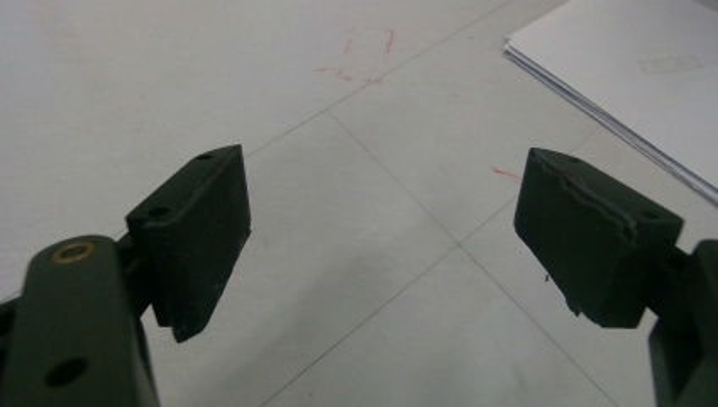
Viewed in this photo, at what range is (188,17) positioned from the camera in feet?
0.718

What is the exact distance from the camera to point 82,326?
0.175 ft

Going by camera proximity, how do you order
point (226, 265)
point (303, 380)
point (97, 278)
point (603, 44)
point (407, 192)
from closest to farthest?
point (97, 278) → point (226, 265) → point (303, 380) → point (407, 192) → point (603, 44)

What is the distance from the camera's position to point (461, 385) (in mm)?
121

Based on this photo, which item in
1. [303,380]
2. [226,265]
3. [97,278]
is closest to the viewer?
[97,278]

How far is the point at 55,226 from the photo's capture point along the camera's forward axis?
0.499 ft

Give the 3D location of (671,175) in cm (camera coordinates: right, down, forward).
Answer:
(13.7, -1.2, 15.8)

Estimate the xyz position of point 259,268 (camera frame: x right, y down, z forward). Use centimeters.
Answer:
(-3.8, 2.6, 14.3)

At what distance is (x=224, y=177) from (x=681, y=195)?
18.1 cm

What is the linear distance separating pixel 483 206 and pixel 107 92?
0.196 m

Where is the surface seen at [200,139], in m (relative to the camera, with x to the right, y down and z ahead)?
(-0.074, -0.030, 0.174)

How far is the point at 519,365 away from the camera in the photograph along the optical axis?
4.88 inches

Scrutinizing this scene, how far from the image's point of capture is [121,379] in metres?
0.047

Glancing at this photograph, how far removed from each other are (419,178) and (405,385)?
82 millimetres

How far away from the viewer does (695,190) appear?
0.154 m

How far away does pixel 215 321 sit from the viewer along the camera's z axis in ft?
0.436

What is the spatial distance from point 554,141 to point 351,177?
9.5 centimetres

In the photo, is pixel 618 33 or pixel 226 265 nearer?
pixel 226 265

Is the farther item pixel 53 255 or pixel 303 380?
pixel 303 380

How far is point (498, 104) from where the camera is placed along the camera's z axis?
0.591 feet

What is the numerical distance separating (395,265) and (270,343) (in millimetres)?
54

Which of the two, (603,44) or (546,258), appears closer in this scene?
(546,258)

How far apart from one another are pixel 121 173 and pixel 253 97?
0.071 metres
